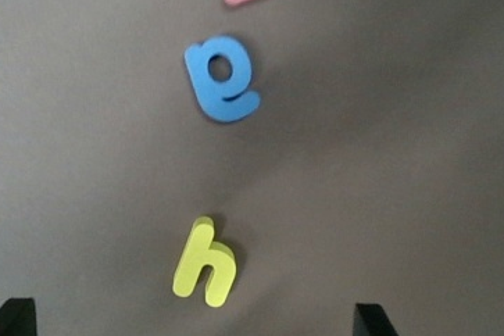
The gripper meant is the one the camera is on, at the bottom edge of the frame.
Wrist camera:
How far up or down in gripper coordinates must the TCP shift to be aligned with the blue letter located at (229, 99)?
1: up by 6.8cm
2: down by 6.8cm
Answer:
1
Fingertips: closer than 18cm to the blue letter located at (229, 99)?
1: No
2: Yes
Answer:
2
